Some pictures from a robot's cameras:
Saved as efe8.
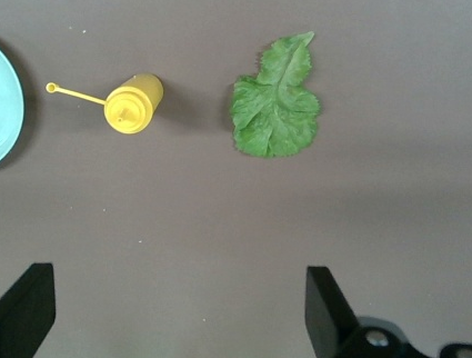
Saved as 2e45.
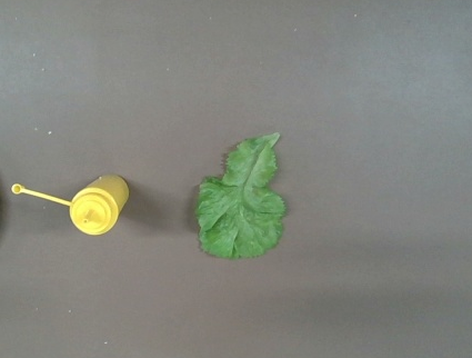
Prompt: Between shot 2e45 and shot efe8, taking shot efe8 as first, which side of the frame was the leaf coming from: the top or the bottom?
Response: the top

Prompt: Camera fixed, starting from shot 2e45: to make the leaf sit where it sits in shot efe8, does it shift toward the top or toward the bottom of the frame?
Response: toward the top

